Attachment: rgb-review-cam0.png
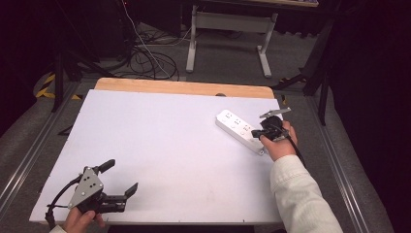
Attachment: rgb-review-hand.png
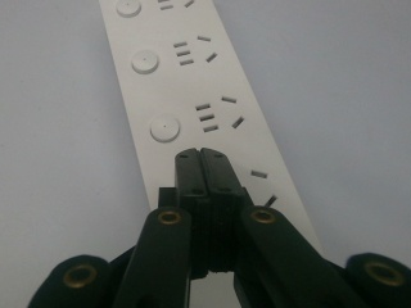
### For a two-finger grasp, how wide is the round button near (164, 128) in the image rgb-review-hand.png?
14 millimetres

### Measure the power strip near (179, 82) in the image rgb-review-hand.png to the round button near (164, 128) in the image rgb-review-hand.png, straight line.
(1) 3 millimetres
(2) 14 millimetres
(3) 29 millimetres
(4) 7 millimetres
(3) 29 millimetres

